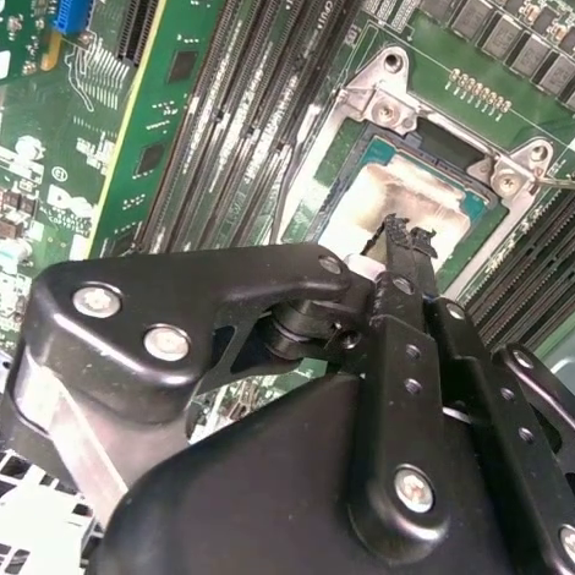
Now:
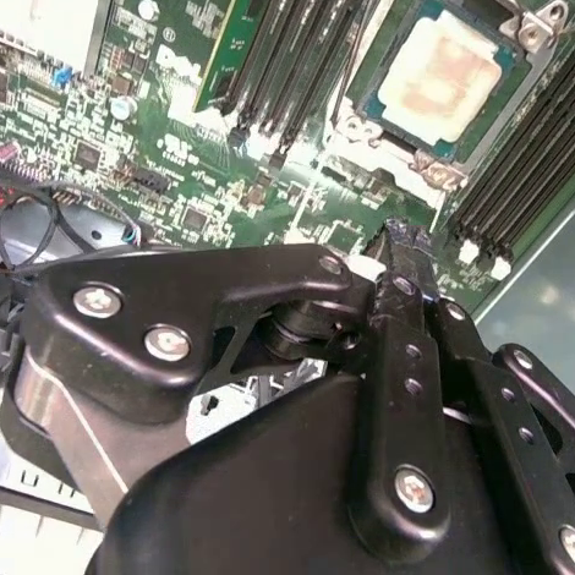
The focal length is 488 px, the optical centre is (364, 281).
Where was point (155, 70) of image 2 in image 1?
[48, 211]
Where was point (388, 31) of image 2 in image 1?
[328, 172]
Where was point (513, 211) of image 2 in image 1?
hidden
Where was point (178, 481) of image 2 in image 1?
on the gripper
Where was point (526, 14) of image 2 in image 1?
[500, 157]
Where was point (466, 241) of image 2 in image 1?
hidden
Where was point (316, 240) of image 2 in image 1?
[259, 382]
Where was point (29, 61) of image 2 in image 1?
out of view
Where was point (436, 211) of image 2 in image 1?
hidden
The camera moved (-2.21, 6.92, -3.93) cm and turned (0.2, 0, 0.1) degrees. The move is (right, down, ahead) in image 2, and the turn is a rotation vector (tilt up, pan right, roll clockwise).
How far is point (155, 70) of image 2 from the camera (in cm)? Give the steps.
Same point in image 1: (48, 211)
Lens distortion: small
Corrected for the turn = (48, 211) rotated by (-0.2, 0, -0.1) degrees = (48, 213)
Disparity in y = 213 − 70 = 143 px
Pixels from centre = 213 − 281 = -68 px
Depth = (focal length × move down − pixels from centre × move ahead) / disparity = (488 × 6.92 − (-68) × (-3.93)) / 143 = (3376.96 − 267.24) / 143 = 3109.72 / 143 = 21.7 cm
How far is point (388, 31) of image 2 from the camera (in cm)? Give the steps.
Same point in image 1: (328, 172)
Lens distortion: small
Corrected for the turn = (328, 172) rotated by (-0.2, 0, -0.1) degrees = (328, 174)
Disparity in y = 174 − 31 = 143 px
Pixels from centre = 174 − 281 = -107 px
Depth = (focal length × move down − pixels from centre × move ahead) / disparity = (488 × 6.92 − (-107) × (-3.93)) / 143 = (3376.96 − 420.51) / 143 = 2956.45 / 143 = 20.7 cm
